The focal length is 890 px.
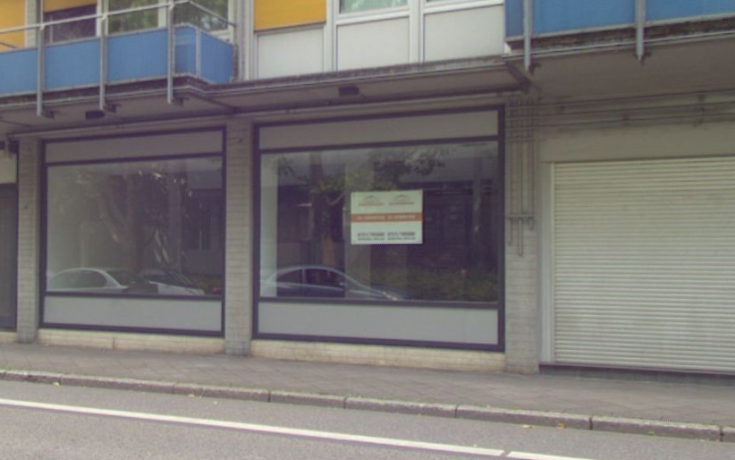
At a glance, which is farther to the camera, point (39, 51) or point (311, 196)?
point (311, 196)

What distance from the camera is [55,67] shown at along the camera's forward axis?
12414 millimetres

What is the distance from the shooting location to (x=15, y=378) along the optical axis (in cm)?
1142

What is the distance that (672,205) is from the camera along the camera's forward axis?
36.8ft

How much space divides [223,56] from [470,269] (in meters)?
14.5

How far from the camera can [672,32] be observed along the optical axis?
32.5ft

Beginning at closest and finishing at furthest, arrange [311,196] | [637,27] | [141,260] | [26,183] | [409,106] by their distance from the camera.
[637,27] → [409,106] → [26,183] → [141,260] → [311,196]

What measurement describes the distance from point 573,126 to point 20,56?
7795 mm

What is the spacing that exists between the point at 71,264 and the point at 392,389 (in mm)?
7118

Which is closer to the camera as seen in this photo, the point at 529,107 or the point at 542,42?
the point at 542,42

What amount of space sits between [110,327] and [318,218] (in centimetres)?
1343

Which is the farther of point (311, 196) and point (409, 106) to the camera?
point (311, 196)

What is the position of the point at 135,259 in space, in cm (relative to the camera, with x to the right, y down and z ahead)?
(-451, 58, 1689)

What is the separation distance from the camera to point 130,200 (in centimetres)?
1674

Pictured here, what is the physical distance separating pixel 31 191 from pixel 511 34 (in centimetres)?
796

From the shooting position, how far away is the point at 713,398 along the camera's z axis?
33.1ft

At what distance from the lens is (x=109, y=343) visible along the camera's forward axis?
539 inches

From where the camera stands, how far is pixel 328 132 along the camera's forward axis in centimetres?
1265

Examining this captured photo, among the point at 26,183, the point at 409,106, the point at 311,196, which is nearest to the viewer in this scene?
the point at 409,106

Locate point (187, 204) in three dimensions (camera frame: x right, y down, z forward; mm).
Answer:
(-3876, -525, 18829)

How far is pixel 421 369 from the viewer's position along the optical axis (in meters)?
12.1

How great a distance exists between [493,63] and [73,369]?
6.69 metres

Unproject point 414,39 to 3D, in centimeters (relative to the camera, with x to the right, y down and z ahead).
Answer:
(58, -248, 1226)
